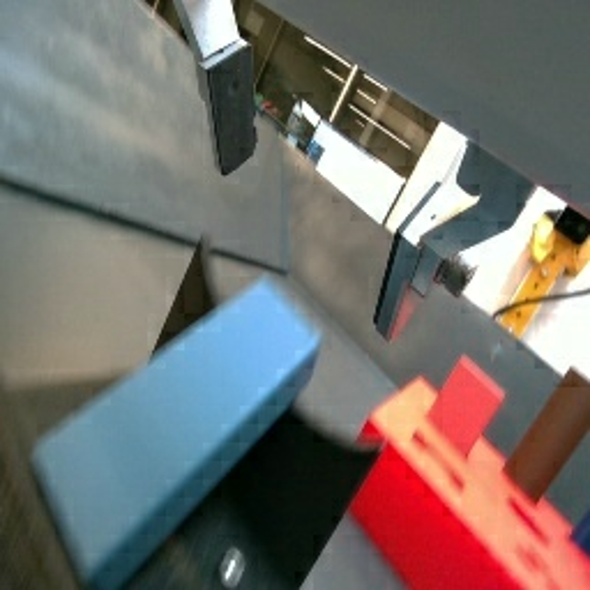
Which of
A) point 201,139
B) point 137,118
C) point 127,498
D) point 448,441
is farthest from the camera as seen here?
point 201,139

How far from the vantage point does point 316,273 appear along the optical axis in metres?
0.629

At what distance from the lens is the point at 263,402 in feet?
0.442

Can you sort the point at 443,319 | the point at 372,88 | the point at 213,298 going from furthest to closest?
the point at 372,88 → the point at 443,319 → the point at 213,298

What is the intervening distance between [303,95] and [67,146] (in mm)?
4272

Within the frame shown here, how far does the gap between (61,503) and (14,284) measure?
139 millimetres

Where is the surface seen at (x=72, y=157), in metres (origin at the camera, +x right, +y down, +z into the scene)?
(-0.187, -0.089, 0.310)

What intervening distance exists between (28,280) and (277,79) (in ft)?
15.122

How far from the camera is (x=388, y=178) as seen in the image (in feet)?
7.762

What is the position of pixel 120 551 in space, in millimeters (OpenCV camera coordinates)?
(-48, 56, 103)

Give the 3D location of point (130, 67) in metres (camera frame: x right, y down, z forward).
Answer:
(-0.169, -0.183, 0.383)

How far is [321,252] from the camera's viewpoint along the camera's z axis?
0.632m

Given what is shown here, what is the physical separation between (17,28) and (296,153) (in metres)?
0.464

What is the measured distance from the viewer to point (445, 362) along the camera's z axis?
528mm

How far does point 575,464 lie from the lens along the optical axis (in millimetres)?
448

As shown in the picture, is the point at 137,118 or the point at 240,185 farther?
the point at 240,185

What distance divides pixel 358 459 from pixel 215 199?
1.265ft

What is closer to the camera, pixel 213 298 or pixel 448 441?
pixel 213 298

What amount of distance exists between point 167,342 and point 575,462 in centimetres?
51.4

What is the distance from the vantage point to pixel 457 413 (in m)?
0.305

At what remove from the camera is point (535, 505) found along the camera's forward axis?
1.102ft

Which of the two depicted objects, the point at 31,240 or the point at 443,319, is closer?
the point at 31,240

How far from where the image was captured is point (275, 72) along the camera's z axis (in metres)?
4.399
